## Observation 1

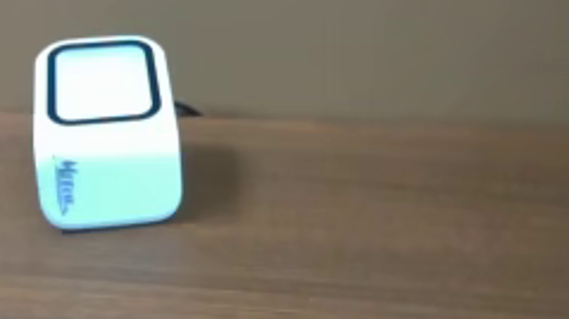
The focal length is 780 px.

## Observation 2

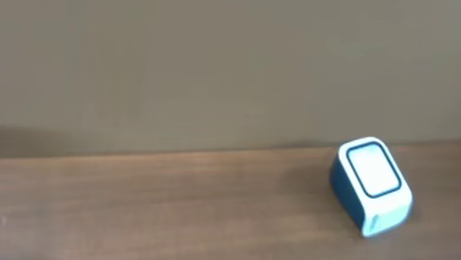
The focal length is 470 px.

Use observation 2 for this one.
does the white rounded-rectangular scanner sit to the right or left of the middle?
right
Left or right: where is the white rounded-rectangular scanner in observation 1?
left
